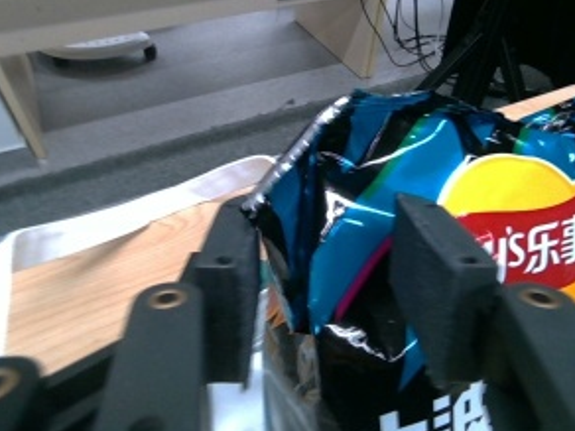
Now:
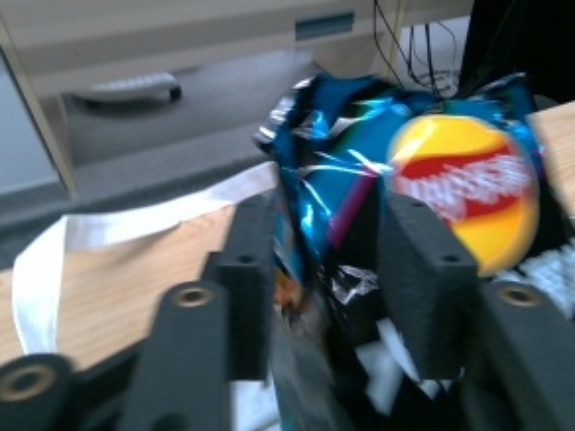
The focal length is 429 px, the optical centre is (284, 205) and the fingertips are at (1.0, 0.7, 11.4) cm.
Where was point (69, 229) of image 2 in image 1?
[19, 245]
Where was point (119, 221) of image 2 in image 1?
[79, 226]
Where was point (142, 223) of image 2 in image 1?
[106, 226]
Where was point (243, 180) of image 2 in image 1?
[217, 175]
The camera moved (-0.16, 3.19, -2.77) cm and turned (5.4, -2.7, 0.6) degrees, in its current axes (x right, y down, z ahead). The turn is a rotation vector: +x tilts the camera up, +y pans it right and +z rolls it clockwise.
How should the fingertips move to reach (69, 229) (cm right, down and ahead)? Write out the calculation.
Same point in image 1: (19, 245)
Lens distortion: small
Without the rotation = (19, 245) rotated by (-5.4, 2.7, -0.6) degrees = (43, 287)
Shift in y = 287 - 229 = 58 px
Pixels from centre = 287 - 205 = 82 px
Depth = (focal length × move down - pixels from centre × move ahead) / shift = (429 × 3.19 - 82 × (-2.77)) / 58 = (1368.51 - (-227.14)) / 58 = 1595.65 / 58 = 27.5 cm
Right of the camera = (x - centre x) × depth / focal length = (69 - 284) × 27.5 / 429 = -13.8 cm
Down from the camera = (y - centre y) × depth / focal length = (229 - 205) × 27.5 / 429 = 1.5 cm
From the fingertips = (right, down, depth) - fingertips = (-13.8, 1.5, 27.5) - (1.0, 0.7, 11.4) = (-14.8, 0.8, 16.1) cm
Between the fingers? no
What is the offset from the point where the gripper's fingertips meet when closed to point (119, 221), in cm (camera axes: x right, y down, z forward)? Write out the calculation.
Same point in image 1: (79, 226)
Lens distortion: small
Without the rotation = (79, 226) rotated by (-5.4, 2.7, -0.6) degrees = (102, 268)
Shift in y = 268 - 221 = 47 px
Pixels from centre = 268 - 205 = 63 px
Depth = (focal length × move down - pixels from centre × move ahead) / shift = (429 × 3.19 - 63 × (-2.77)) / 47 = (1368.51 - (-174.51)) / 47 = 1543.02 / 47 = 32.8 cm
Right of the camera = (x - centre x) × depth / focal length = (119 - 284) × 32.8 / 429 = -12.6 cm
Down from the camera = (y - centre y) × depth / focal length = (221 - 205) × 32.8 / 429 = 1.2 cm
From the fingertips = (right, down, depth) - fingertips = (-12.6, 1.2, 32.8) - (1.0, 0.7, 11.4) = (-13.6, 0.5, 21.4) cm
Between the fingers? no
